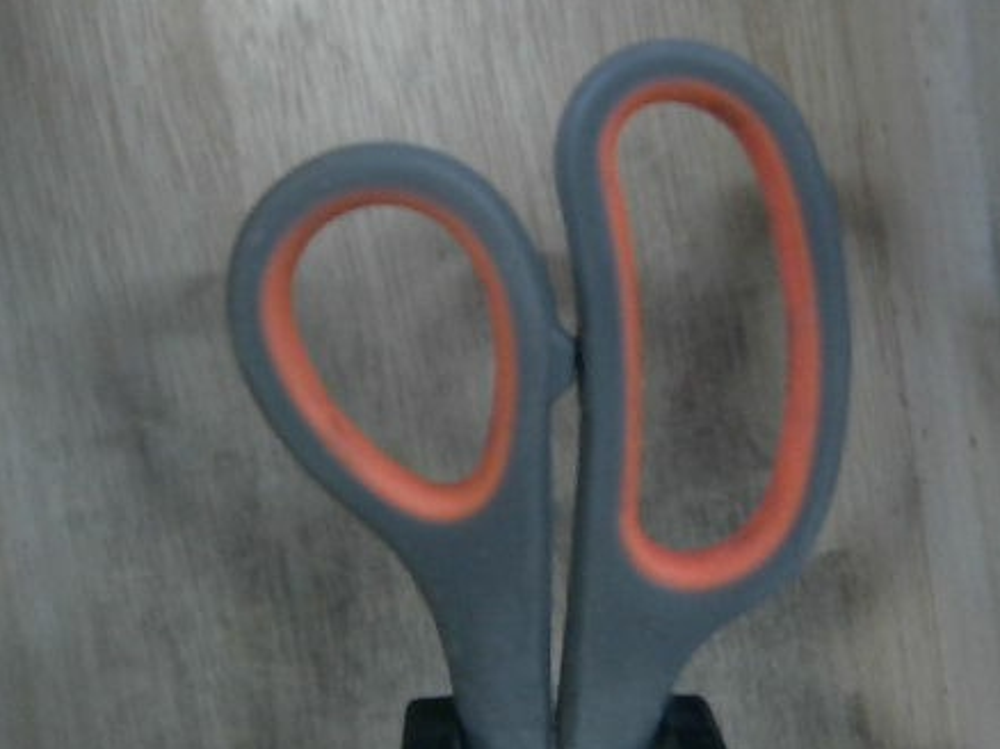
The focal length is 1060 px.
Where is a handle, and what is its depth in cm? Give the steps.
Location: (647, 601)
Endpoints: (584, 437), (842, 436)
Apparent size = sqrt((842 - 584)^2 + (437 - 436)^2) = 258 px
Real size: about 3.6 cm
Depth = focal length * real size / apparent size = 1060 * 3.6 / 258 = 14.8 cm
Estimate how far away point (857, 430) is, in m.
0.179
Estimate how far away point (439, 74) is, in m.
0.170
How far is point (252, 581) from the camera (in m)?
0.182
